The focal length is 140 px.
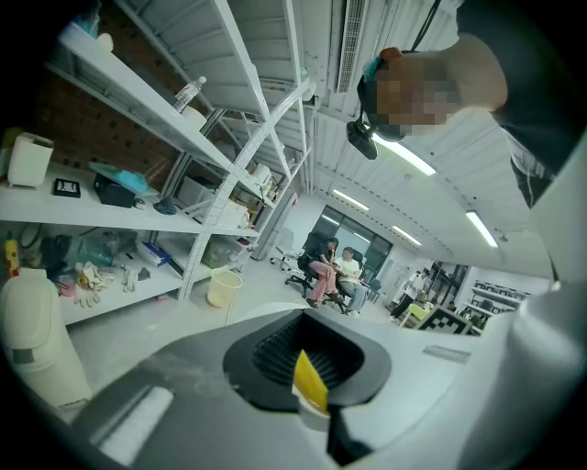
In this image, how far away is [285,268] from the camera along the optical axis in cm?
296.0

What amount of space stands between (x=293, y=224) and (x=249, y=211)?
11.452ft

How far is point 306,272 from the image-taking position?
2219mm

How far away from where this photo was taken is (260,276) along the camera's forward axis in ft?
6.503

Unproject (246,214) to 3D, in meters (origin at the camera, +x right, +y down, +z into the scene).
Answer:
(-0.520, -0.250, 1.306)

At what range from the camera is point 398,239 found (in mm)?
4470

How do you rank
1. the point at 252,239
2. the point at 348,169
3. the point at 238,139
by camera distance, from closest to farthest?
the point at 238,139 → the point at 252,239 → the point at 348,169

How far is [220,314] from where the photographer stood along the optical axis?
937 mm

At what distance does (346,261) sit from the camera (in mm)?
2381

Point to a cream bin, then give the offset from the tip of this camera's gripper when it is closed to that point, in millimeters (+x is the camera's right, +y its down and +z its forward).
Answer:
(223, 288), offset (-561, 305, 802)

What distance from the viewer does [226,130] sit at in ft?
3.417

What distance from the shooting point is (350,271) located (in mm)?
2277

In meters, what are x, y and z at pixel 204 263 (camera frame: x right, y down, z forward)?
(-0.848, 0.219, 1.104)

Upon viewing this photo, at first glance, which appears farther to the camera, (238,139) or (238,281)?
(238,139)

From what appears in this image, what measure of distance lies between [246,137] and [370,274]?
5158 mm

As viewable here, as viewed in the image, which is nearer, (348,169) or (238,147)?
(238,147)

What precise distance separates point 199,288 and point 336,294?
1706 millimetres

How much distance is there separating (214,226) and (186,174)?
64.1 cm
